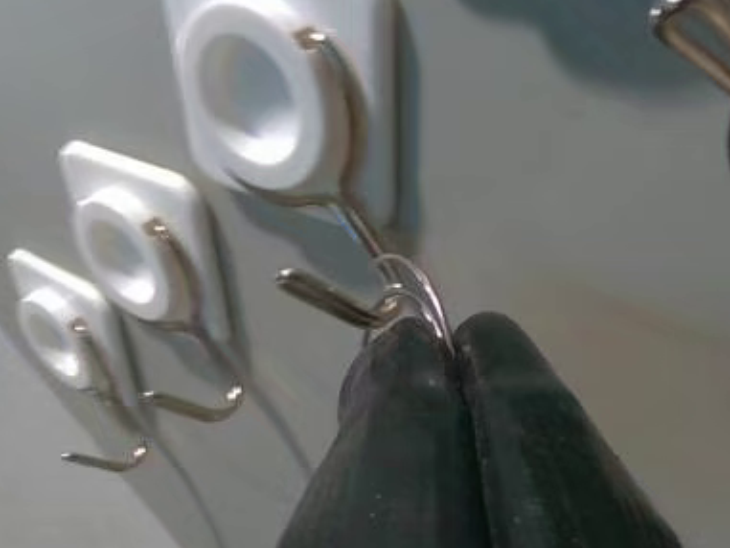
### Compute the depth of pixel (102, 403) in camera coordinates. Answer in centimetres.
Approx. 23.1 centimetres.

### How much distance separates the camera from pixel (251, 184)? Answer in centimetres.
Approx. 13.1 centimetres.

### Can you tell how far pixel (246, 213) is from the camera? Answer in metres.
Approx. 0.150 metres.

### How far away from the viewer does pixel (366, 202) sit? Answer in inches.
Approx. 4.9 inches.

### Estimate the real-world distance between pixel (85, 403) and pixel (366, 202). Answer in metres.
Approx. 0.155 metres.

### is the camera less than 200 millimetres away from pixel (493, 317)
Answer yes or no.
Yes.

